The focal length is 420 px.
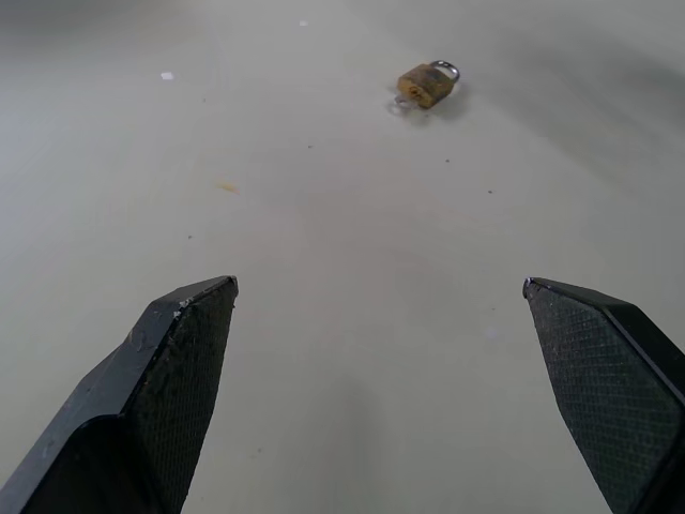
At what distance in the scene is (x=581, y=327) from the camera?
79 mm

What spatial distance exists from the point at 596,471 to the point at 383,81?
0.215 metres

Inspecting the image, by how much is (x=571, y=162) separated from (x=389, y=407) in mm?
174

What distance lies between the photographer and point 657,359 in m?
0.063

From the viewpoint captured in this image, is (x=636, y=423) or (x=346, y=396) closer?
(x=636, y=423)

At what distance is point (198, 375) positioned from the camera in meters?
0.076

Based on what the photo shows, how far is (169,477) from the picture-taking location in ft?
0.211

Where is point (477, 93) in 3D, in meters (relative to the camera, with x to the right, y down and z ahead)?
(0.079, -0.096, 0.244)

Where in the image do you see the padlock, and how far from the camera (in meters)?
(426, 85), 0.233 meters

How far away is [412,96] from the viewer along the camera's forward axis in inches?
9.25

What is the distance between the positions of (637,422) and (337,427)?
7.9 centimetres

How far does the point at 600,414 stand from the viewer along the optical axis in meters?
0.072

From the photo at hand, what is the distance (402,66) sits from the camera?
0.808ft

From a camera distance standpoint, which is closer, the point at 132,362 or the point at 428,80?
the point at 132,362

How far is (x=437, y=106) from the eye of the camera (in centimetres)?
23.3

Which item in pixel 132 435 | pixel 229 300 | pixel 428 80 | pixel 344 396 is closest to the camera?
pixel 132 435

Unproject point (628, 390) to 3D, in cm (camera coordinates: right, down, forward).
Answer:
(4.5, 2.1, 6.6)
